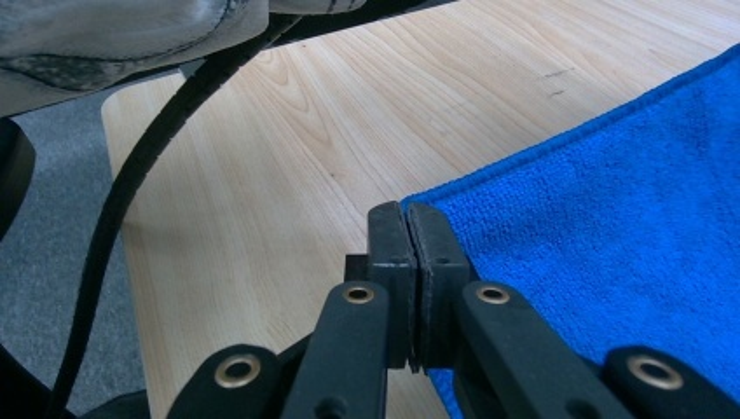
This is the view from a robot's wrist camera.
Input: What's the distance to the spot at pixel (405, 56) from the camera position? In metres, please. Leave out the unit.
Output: 0.315
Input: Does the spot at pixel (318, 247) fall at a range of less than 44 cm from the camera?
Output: yes
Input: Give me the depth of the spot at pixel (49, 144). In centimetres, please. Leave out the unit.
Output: 118.2
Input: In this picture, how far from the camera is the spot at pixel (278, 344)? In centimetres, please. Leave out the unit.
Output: 16.3
